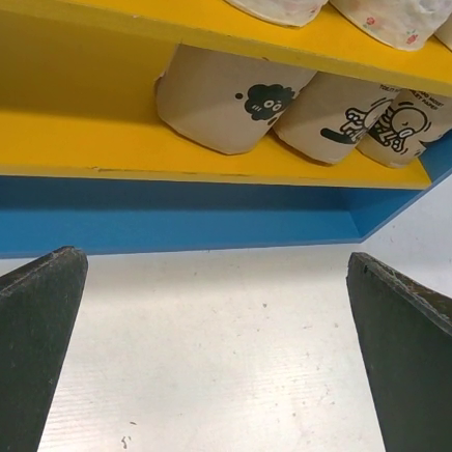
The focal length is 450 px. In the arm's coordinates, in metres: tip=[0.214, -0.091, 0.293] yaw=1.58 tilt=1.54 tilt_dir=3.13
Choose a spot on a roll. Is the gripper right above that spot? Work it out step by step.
Roll: at (227, 93)
Where the gripper would land: (73, 424)
Gap right in the image ≈ 0.038 m
Gap up in the image ≈ 0.195 m
Image right, in the arm's axes = (cos(yaw), sin(yaw)) = (cos(1.58), sin(1.58)) = (-0.009, 1.000)
Image up, in the arm's axes = (-sin(yaw), cos(yaw)) = (-1.000, -0.009)
Move = gap right × image right + gap up × image up = 0.038 × (-0.009, 1.000) + 0.195 × (-1.000, -0.009) = (-0.195, 0.036) m
Goal = tip + move = (0.214, -0.091) + (-0.195, 0.036) = (0.019, -0.055) m
Distance to move = √((-0.195)² + 0.036²) = 0.198 m
Lined up (within 0.02 m)? 0.198 ≥ 0.02, so no
